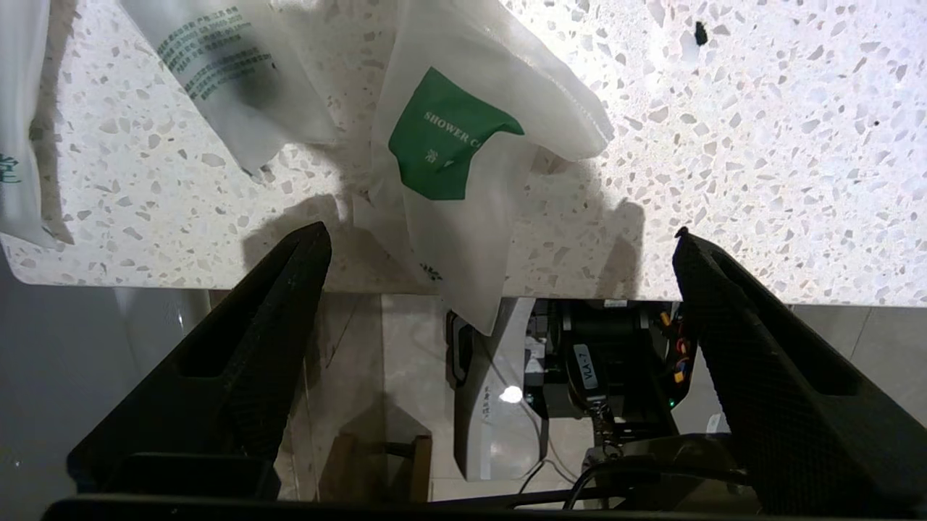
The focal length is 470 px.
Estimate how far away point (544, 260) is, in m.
0.163
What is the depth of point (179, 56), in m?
0.120
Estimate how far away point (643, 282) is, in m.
0.167
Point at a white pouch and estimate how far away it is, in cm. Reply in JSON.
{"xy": [484, 98], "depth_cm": 11.2}
